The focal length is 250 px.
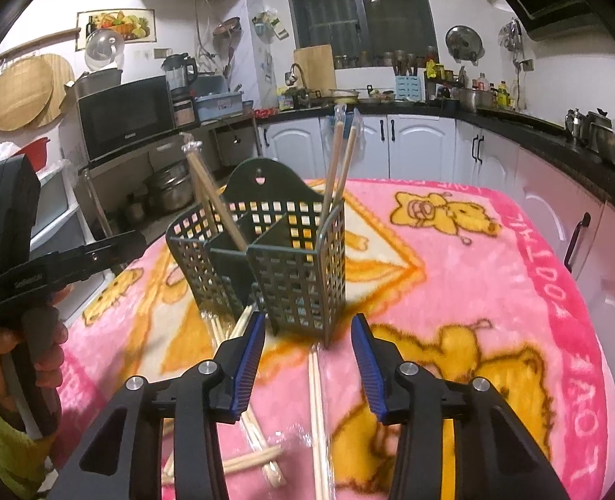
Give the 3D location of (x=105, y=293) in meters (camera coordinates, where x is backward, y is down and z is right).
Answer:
(-0.358, 0.079, -0.383)

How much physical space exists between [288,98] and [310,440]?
2078mm

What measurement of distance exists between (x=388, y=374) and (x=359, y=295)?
0.21 m

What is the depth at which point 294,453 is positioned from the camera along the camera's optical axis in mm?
146

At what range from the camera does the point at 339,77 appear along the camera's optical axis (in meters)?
1.64

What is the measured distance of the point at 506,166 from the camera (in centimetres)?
57.7

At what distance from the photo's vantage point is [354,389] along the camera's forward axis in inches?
7.48

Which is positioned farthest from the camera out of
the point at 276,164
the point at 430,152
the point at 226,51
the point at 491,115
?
the point at 226,51

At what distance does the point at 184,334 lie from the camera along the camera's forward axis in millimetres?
266

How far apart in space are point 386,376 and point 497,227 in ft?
1.33

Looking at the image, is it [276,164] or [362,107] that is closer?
[276,164]

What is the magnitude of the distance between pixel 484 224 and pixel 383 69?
1791 millimetres

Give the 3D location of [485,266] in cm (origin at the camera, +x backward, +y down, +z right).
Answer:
(-28.4, 2.1, 24.5)

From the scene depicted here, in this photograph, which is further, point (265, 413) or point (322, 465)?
point (265, 413)

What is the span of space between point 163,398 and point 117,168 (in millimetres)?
1411

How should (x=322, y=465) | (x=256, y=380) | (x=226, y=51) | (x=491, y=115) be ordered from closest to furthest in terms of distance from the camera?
(x=322, y=465), (x=256, y=380), (x=491, y=115), (x=226, y=51)

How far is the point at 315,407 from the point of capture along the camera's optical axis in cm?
17.7

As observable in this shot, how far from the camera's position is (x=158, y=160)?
1.25 meters

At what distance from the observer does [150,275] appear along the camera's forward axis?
385 mm

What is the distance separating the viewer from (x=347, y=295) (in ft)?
0.94

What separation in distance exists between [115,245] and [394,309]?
0.26 m

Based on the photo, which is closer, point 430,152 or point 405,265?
point 405,265

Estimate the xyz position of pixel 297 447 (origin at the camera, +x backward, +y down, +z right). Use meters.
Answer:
(-0.150, 0.152, -0.008)
